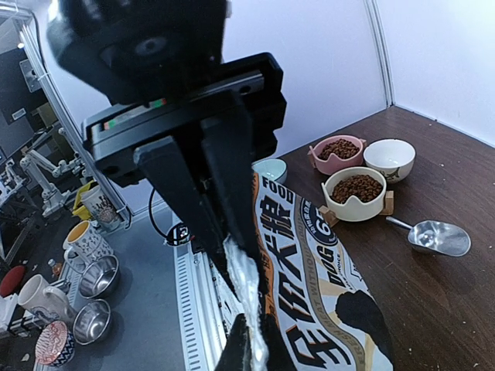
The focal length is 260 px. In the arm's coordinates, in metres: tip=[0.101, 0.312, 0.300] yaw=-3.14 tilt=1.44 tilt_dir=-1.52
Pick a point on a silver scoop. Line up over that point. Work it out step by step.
Silver scoop: at (440, 237)
Going straight down, the gripper lands: below the picture
Offset right in the picture: about 0.230 m
Offset up in the picture: about 0.195 m
Picture right, in the arm's axes = (cos(yaw), sin(yaw)) = (cos(-3.14), sin(-3.14)) = (-1.000, -0.002)
Picture up, in the arm's axes = (-sin(yaw), cos(yaw)) = (0.002, -1.000)
Move = offset right * picture right + offset up * picture up = 0.230 * (-1.000, -0.002) + 0.195 * (0.002, -1.000) = (-0.230, -0.195) m
Target = tip + move = (0.101, 0.312) + (-0.230, -0.195) = (-0.129, 0.117) m
Length of the move = sqrt((-0.230)^2 + (-0.195)^2) = 0.302 m
Lined up before the move (within 0.02 m)? 0.302 >= 0.02, so no
